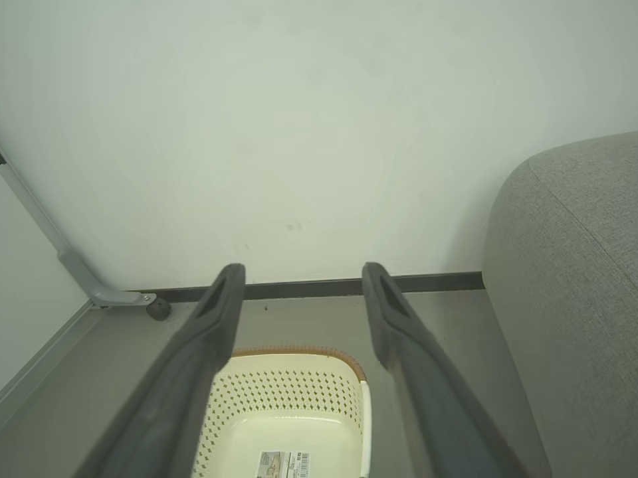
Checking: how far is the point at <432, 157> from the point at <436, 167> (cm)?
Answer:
2.1cm.
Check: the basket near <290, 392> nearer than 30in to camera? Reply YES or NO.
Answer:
YES.
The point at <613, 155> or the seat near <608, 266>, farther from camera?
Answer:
The point at <613, 155>.
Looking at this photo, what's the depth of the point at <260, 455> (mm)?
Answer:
505mm.
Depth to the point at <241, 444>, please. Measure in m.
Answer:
0.529m.
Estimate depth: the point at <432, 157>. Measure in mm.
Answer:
572mm.
